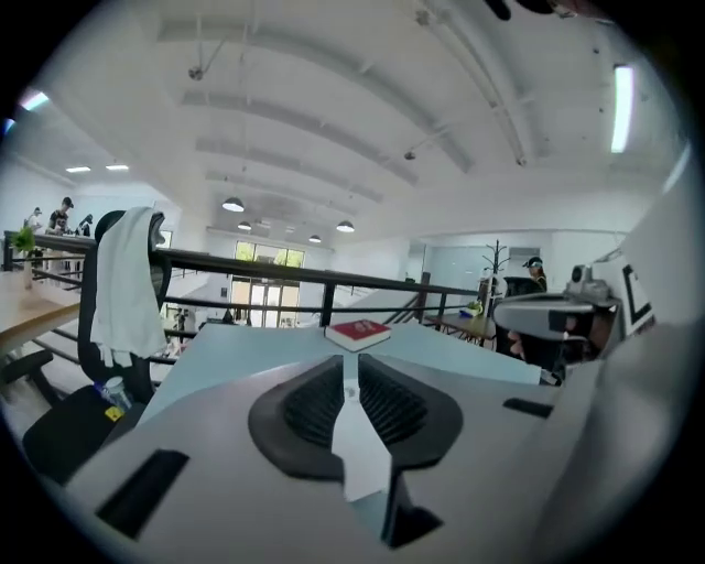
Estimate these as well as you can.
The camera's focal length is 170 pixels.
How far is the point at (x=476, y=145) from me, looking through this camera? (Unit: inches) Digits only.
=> 86.1
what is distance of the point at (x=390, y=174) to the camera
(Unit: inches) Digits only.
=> 156.0
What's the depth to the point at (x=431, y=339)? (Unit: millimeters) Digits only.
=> 791
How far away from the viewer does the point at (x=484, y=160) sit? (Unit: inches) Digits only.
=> 96.7
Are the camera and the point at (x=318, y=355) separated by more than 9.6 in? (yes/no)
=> yes
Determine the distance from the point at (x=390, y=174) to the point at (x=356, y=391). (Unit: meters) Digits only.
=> 4.820
